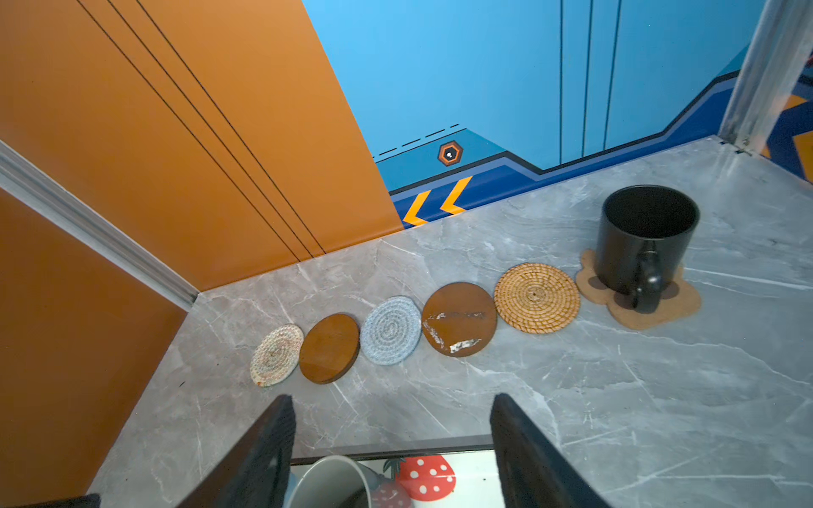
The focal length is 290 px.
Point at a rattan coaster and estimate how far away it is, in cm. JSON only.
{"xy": [537, 299], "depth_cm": 39.1}
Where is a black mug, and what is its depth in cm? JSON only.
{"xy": [650, 216], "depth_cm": 33.9}
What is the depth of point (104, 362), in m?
0.57
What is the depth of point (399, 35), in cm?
40.3
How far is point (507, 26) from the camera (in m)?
0.40
